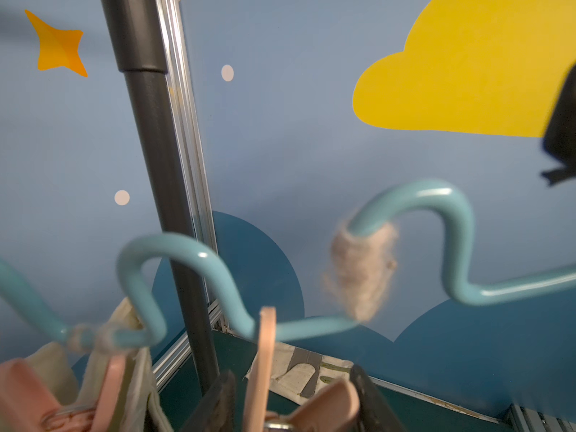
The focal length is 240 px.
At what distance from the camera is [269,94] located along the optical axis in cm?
42.6

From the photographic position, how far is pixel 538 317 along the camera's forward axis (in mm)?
398

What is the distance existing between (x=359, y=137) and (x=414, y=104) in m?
0.084

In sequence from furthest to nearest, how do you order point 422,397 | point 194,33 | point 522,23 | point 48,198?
point 422,397 > point 194,33 > point 48,198 > point 522,23

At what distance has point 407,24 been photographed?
0.326 m

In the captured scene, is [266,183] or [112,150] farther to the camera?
[266,183]

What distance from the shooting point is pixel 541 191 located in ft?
1.066

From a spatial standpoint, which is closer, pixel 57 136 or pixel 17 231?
pixel 17 231

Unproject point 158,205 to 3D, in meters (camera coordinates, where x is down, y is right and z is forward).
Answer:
(-0.006, -0.090, 0.170)

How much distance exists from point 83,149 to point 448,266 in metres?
0.446

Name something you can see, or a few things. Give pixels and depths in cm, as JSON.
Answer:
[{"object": "pink clip", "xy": [261, 355], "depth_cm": 7.6}]

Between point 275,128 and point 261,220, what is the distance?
0.597 feet

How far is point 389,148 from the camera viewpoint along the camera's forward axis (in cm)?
38.0

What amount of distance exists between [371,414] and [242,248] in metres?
0.530

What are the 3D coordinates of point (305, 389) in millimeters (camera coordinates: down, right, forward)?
(353, 38, 500)

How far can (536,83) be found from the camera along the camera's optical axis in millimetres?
296

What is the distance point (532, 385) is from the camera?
17.23 inches

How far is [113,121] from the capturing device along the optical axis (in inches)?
15.07
